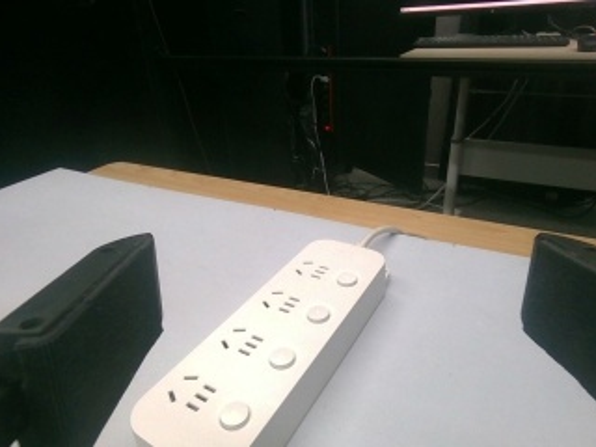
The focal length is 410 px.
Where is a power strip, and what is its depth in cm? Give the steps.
Location: (270, 351)
Edges: (231, 316), (311, 404)
Size in the image = sqrt((311 - 231)^2 + (404 - 316)^2) = 119 px
Real size: about 7.3 cm
Distance = focal length * real size / size in the image = 410 * 7.3 / 119 = 25.2 cm
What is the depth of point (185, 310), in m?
0.320
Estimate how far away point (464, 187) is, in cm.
202.9
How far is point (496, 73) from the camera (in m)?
0.945
